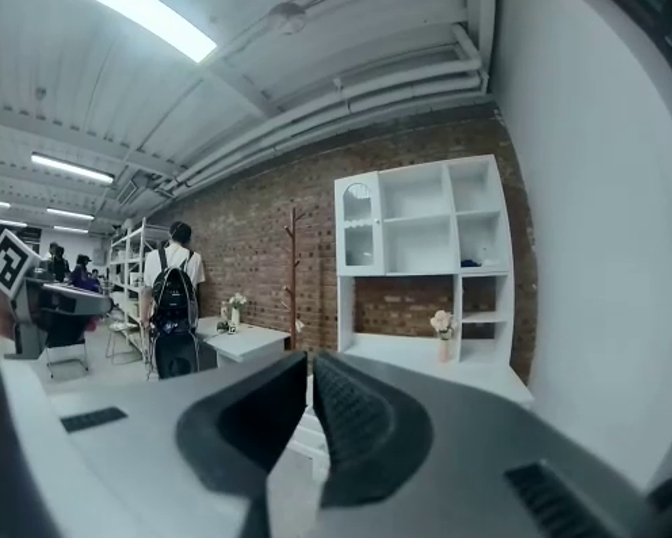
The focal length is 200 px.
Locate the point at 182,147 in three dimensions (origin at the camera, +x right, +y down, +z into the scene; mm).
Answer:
(-2019, -1628, 1998)

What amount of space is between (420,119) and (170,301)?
2.397 m

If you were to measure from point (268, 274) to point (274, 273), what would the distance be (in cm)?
7.3

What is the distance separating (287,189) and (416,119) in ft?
4.339

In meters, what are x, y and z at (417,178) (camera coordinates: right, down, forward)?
(0.557, -0.593, 1.265)

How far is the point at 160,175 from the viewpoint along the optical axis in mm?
2211

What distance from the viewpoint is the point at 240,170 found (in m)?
2.199

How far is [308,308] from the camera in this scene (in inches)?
69.45

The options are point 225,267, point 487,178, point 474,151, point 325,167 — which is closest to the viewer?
point 487,178

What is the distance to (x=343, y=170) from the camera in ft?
5.449

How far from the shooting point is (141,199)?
2683mm

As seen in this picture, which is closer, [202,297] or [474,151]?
[474,151]

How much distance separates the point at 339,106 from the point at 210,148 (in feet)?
6.239

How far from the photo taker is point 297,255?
181.7 cm

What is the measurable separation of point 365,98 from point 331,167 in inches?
25.32

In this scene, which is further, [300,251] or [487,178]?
[300,251]

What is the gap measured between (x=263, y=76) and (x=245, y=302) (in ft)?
7.082

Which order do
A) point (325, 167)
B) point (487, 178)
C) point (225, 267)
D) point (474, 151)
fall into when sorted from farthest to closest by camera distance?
point (225, 267) → point (325, 167) → point (474, 151) → point (487, 178)

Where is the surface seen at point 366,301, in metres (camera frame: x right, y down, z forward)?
(0.233, 0.248, 1.566)

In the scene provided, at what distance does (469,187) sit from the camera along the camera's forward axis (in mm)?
1222

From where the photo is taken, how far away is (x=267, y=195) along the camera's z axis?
1.991 m

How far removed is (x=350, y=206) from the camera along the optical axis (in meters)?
1.288

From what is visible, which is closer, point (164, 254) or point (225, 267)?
point (164, 254)
